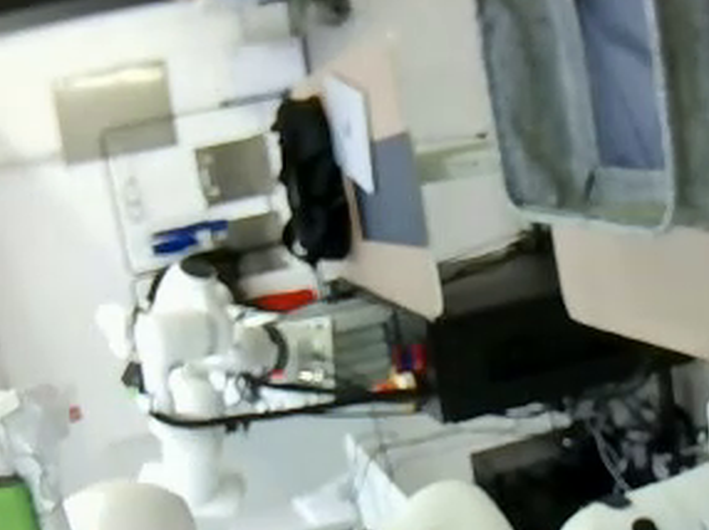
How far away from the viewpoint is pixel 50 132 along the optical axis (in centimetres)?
584.0

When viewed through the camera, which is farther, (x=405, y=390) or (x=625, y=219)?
(x=405, y=390)

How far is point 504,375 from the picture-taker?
1918 millimetres

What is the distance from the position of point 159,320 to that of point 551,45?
1.030 m

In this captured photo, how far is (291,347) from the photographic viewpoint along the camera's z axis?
2.165 m

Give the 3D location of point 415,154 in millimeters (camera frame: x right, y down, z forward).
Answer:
(119, -222, 1816)

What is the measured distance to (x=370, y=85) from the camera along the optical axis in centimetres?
197.4

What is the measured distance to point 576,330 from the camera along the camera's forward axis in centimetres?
196.2

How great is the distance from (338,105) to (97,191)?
4088 millimetres

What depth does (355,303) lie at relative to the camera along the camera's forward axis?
235.2cm

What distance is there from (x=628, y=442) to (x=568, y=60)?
7.078 feet

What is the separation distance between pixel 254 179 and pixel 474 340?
4.482 metres

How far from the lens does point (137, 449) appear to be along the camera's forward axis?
20.150ft

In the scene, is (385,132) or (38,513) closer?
(38,513)

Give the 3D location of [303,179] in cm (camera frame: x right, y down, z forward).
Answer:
(-13.5, -22.3, 236.6)

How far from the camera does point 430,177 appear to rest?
2.053 m

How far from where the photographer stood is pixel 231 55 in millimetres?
6136

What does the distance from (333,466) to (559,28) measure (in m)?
2.023

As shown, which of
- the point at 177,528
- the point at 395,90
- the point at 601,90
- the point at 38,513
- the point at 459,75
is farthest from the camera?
the point at 459,75

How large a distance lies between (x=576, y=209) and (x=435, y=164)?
1337 millimetres

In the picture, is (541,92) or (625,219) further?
(541,92)

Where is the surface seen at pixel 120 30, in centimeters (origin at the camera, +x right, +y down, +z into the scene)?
(-160.4, -159.4, 592.1)

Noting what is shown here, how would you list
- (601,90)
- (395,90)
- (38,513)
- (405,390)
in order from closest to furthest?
(38,513), (601,90), (395,90), (405,390)
